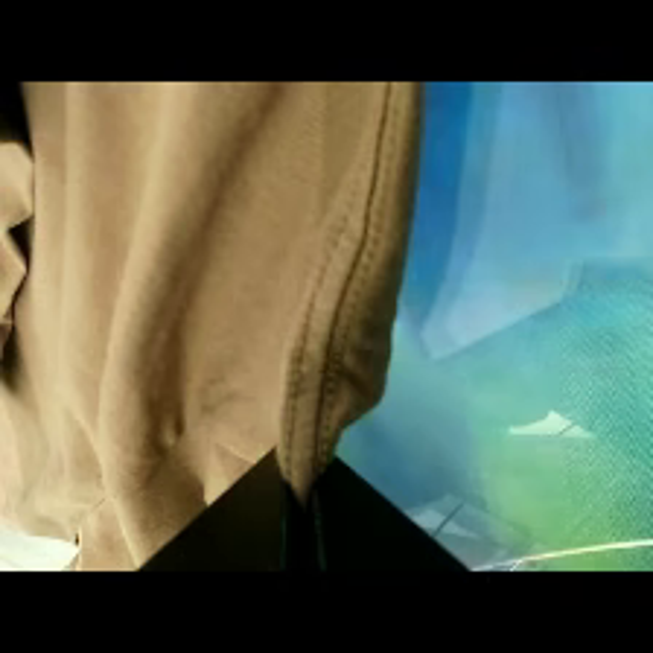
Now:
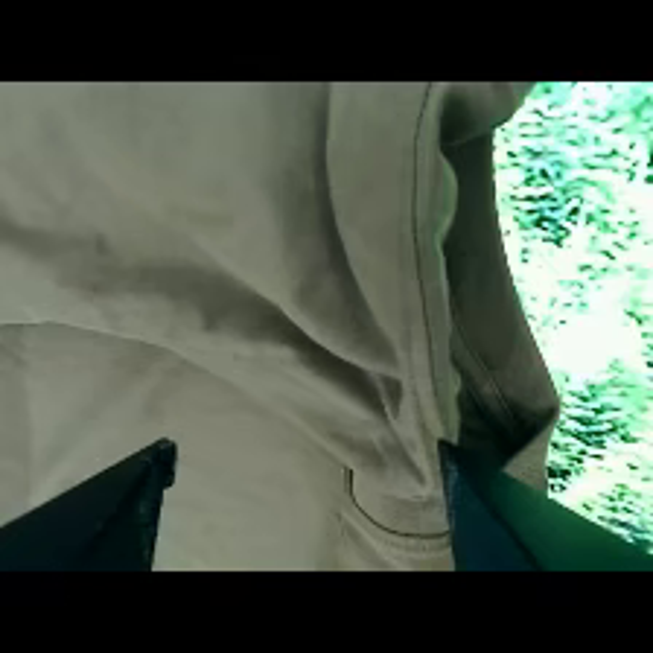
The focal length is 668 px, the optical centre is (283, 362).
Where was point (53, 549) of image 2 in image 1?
on the gripper
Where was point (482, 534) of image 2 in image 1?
on the gripper
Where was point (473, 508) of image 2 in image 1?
on the gripper
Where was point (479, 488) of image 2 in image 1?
on the gripper
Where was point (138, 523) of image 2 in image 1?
on the gripper
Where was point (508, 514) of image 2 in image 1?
on the gripper
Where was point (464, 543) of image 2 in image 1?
on the gripper
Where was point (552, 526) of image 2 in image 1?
on the gripper
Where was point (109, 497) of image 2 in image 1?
on the gripper
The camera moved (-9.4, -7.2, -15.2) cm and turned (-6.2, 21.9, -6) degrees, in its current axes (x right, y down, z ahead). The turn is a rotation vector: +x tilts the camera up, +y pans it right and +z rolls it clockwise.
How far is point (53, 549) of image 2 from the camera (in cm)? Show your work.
In image 1: it moves with the camera, so can't triangulate
Depth: about 13.1 cm
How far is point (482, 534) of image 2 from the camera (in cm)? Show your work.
In image 1: it moves with the camera, so can't triangulate
Depth: about 16.3 cm
